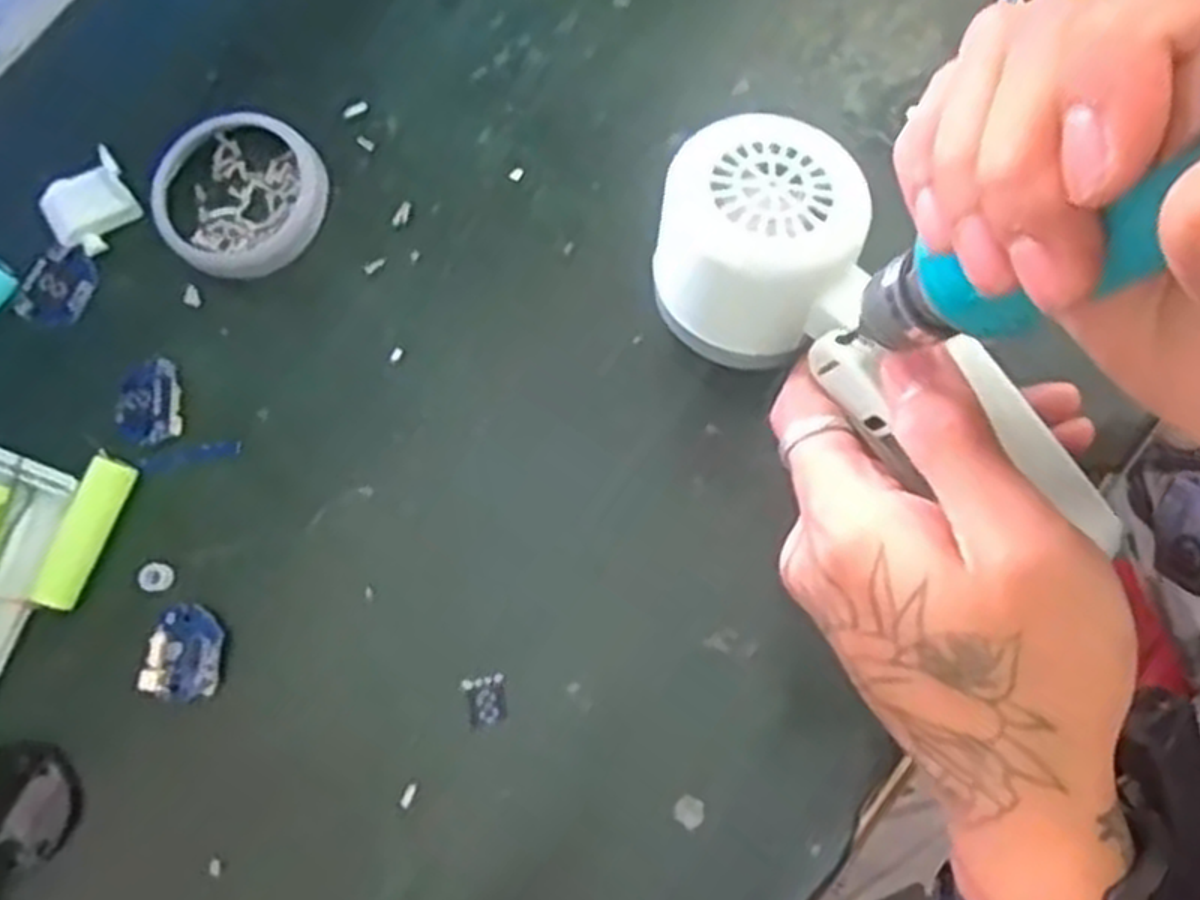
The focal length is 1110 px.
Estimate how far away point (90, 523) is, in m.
0.357
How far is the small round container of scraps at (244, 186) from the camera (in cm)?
39.0
